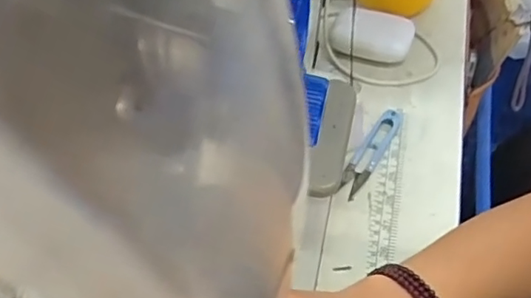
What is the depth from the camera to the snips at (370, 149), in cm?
52.6
